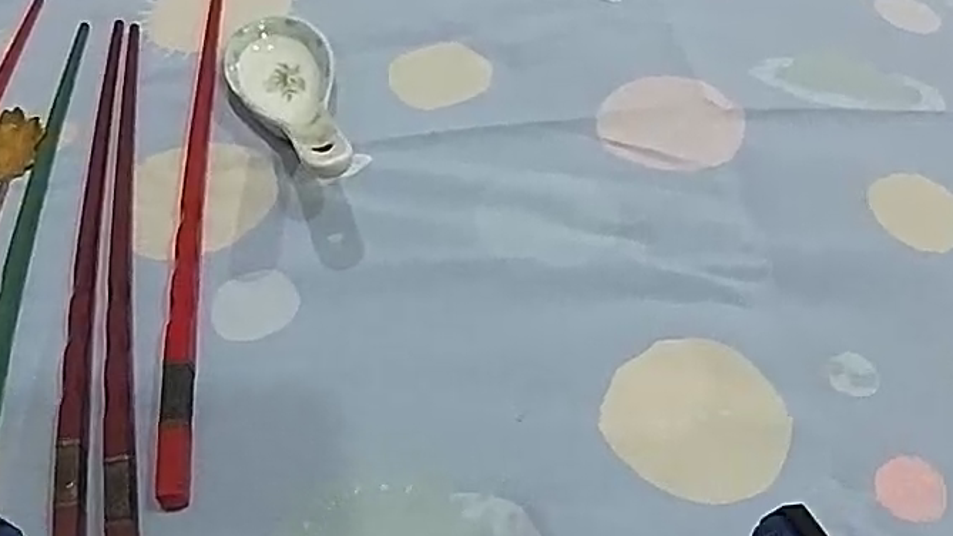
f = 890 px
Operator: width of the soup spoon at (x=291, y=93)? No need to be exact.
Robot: 3cm.
